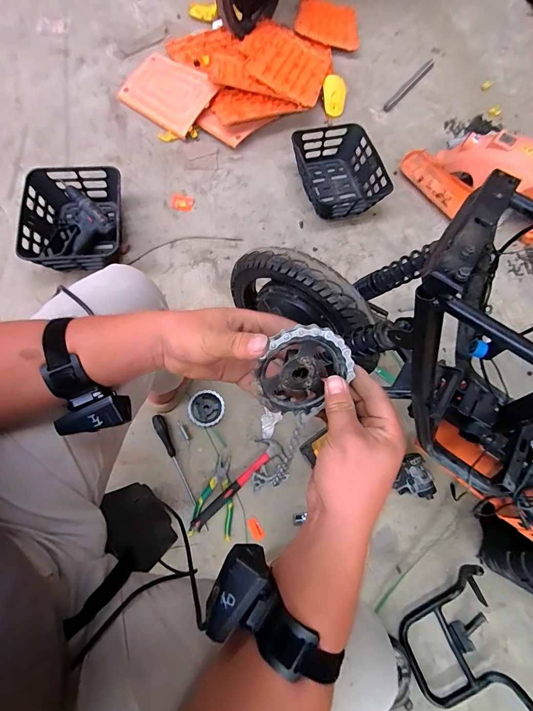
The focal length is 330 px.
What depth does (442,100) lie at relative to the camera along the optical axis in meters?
1.298

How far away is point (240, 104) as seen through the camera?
3.853ft

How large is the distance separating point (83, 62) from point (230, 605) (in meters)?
1.776

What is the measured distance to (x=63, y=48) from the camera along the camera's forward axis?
123.3cm

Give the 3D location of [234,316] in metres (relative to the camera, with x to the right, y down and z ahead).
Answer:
(-0.030, -0.037, 0.310)

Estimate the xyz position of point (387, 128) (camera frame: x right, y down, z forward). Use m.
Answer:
(0.459, -0.863, 1.257)

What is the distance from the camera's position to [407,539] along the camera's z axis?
80.1 cm

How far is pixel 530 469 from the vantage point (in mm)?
605

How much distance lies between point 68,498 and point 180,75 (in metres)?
1.419

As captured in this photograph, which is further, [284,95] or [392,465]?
[284,95]

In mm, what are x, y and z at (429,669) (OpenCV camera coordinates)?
(351, 674, 709)

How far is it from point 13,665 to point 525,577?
87.6 centimetres

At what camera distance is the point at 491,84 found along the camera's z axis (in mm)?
1329

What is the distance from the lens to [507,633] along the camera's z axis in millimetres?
733

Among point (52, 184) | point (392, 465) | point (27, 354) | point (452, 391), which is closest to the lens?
point (392, 465)

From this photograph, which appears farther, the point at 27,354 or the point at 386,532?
the point at 386,532

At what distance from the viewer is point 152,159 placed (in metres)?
1.130

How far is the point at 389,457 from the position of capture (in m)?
0.266

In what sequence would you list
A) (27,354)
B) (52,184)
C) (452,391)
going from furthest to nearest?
(52,184) → (452,391) → (27,354)

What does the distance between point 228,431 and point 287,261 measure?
0.476m

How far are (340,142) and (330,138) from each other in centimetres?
3.8

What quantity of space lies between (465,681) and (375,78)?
1.890 meters
